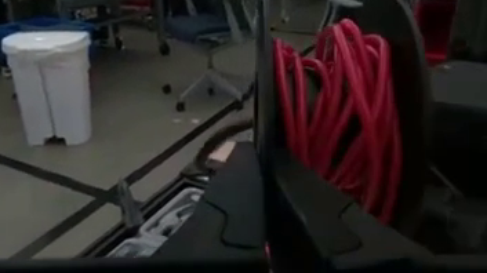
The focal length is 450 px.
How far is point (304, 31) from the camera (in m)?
4.816
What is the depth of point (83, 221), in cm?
188.5
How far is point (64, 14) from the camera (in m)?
3.320
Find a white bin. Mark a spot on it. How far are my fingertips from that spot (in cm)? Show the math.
Where the fingertips would meet: at (270, 168), depth ~ 11.0 cm
White bin: at (47, 54), depth ~ 231.8 cm
Ahead = object depth - fingertip depth = 231.8 - 11.0 = 220.8 cm
Right of the fingertips ~ -95.5 cm
Down from the fingertips ~ -20.8 cm
Distance = sqrt(ahead**2 + right**2 + down**2) = sqrt(220.8**2 + (-95.5)**2 + (-20.8)**2) = 241.5 cm
